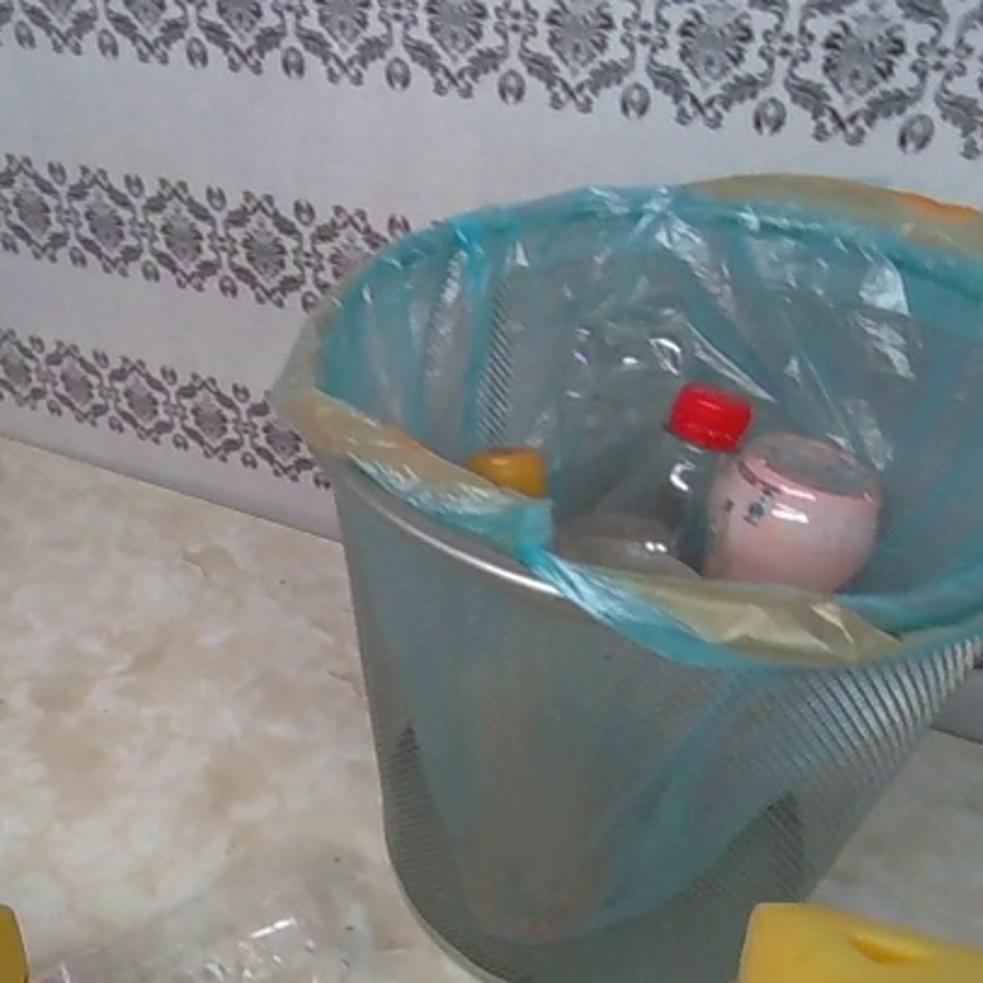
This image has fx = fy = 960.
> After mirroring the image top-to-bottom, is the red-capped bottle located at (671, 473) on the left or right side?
Right
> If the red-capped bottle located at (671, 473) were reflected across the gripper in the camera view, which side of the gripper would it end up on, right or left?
Left
